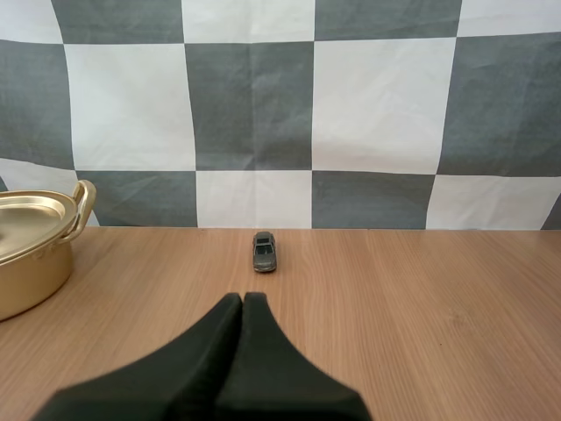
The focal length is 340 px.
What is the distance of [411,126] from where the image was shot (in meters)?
0.410

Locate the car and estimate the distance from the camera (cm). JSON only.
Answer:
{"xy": [264, 253], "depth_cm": 38.0}

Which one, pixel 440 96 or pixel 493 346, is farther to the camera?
pixel 440 96

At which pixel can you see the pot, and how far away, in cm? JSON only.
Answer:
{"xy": [35, 249], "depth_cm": 30.7}

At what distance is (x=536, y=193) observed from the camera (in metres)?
0.429

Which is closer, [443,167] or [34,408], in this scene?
[34,408]

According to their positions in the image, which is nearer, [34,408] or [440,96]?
[34,408]

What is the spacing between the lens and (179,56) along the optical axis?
1.339 feet

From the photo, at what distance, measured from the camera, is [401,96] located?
1.311 feet

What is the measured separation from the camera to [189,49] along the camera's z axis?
0.405 m

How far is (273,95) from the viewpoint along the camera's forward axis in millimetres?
417

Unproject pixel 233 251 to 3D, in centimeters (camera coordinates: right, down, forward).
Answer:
(-6.0, 4.6, 41.8)

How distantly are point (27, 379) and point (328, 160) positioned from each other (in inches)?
14.58

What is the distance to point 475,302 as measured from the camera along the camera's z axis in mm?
336

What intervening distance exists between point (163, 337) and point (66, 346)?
0.264ft

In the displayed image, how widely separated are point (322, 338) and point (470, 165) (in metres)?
0.288

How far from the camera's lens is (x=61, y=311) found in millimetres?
321

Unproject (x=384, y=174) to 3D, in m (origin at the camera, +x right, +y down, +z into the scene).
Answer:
(0.131, -0.050, 0.438)

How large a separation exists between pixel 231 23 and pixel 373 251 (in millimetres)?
318
